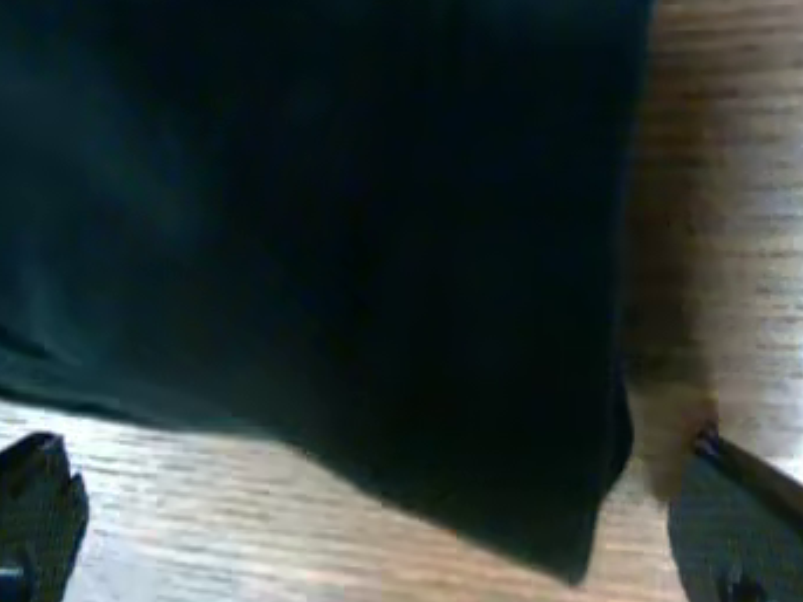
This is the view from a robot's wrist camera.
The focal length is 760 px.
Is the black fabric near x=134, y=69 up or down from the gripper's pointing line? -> up
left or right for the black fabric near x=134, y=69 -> left
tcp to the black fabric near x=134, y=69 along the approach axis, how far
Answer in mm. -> ~19 mm
